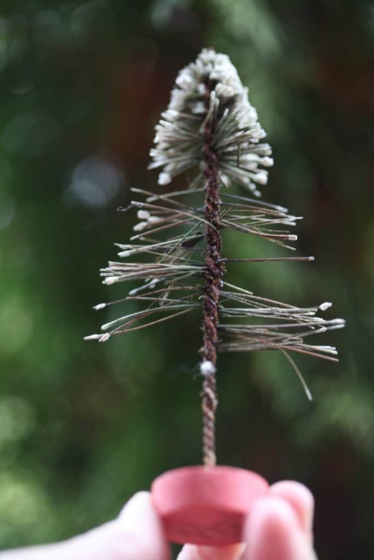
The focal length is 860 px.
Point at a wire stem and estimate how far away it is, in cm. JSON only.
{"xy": [211, 289], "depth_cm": 22.1}
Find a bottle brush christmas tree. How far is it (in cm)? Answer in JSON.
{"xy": [200, 270], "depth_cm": 22.2}
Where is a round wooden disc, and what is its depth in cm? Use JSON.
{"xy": [206, 503], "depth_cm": 19.5}
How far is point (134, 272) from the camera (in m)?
0.223
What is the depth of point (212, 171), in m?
0.229
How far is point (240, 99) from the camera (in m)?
0.228
